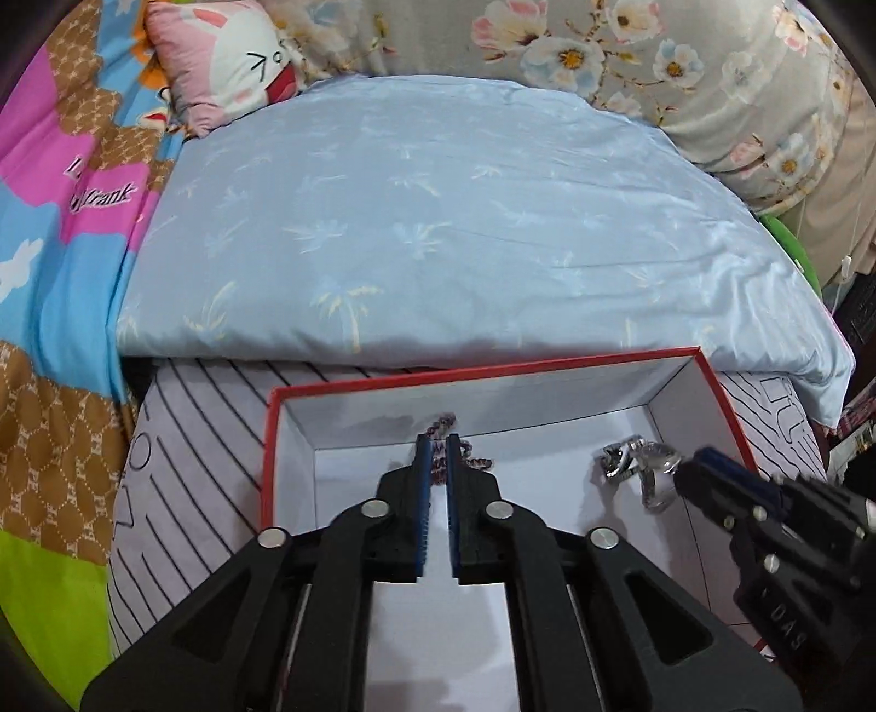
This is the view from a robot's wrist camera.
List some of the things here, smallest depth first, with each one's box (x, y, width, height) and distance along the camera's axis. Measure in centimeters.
white box with red rim: [261, 348, 497, 364]; 11.7 cm
silver metal watch: [598, 435, 85, 77]; 14.5 cm
light blue blanket: [118, 76, 736, 349]; 24.4 cm

